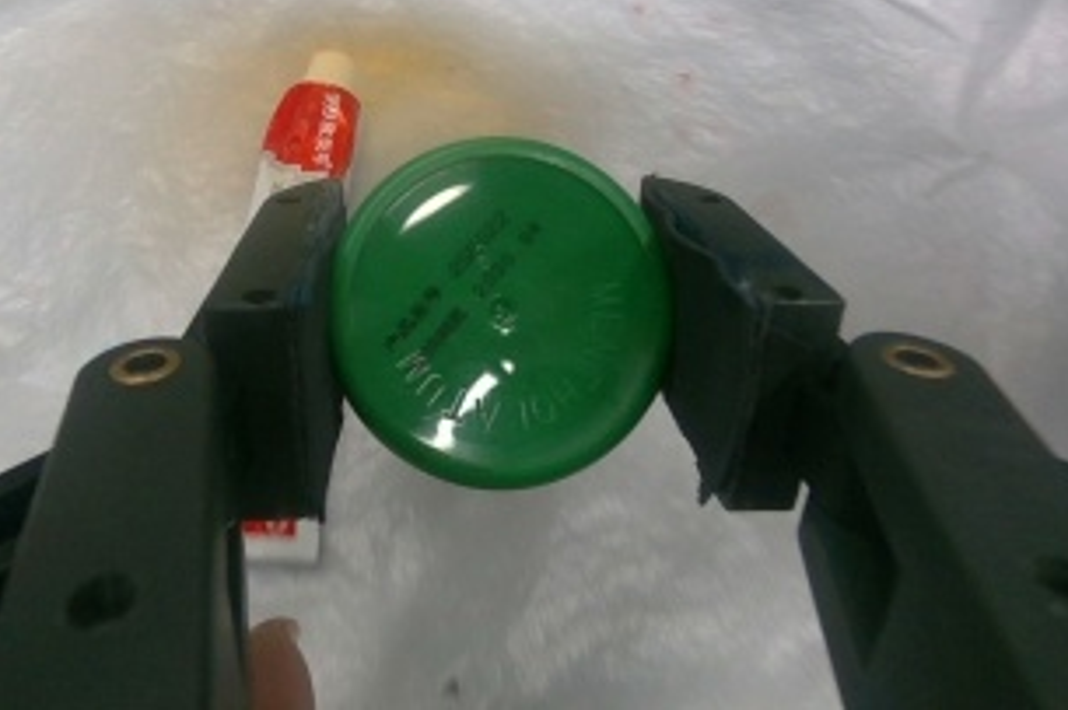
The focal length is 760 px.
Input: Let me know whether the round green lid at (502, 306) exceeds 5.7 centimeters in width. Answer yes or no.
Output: no
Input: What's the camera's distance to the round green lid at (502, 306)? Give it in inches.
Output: roughly 3.2 inches
